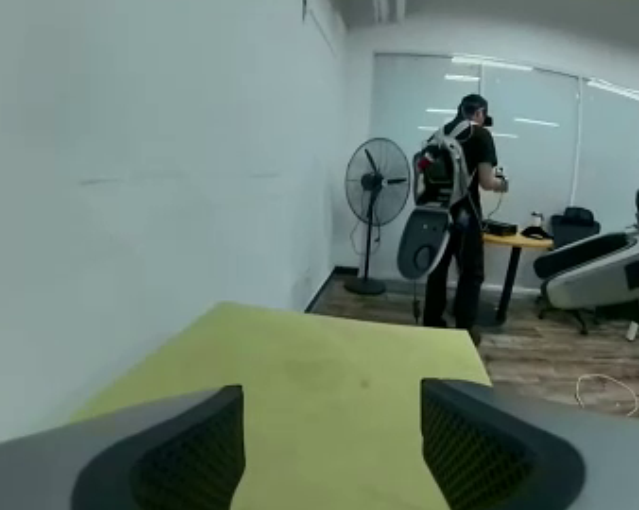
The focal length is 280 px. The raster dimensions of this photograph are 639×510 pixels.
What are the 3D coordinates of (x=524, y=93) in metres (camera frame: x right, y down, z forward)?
(2.017, -1.601, 2.210)

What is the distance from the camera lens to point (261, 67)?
1.044 metres

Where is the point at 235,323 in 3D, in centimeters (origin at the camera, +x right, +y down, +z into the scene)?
(-18.1, 14.9, 59.4)

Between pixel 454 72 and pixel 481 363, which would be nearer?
pixel 481 363

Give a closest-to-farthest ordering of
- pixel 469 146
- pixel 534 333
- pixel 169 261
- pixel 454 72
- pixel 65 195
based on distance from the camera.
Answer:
1. pixel 65 195
2. pixel 169 261
3. pixel 469 146
4. pixel 534 333
5. pixel 454 72

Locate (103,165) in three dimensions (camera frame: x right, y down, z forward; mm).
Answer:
(-440, -180, 488)

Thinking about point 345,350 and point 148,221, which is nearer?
point 345,350

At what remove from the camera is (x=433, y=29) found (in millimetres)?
2248

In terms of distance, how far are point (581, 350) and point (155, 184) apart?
9.039ft

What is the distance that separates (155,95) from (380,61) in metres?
2.623

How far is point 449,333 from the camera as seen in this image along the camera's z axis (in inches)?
22.69

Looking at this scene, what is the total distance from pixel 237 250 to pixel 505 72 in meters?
3.008

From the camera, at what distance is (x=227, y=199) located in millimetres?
972

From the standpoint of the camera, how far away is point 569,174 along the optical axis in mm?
2275

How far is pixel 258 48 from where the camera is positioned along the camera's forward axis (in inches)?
38.86

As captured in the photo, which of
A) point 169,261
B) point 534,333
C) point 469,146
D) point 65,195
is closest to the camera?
point 65,195

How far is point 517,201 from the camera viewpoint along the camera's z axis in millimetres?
2477

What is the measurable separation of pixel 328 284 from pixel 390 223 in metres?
0.868

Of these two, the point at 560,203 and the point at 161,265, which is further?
the point at 560,203

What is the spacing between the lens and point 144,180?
0.606 metres

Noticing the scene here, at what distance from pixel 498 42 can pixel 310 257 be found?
2801 mm

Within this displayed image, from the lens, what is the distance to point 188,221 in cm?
78.2

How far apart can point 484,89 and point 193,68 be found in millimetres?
2773
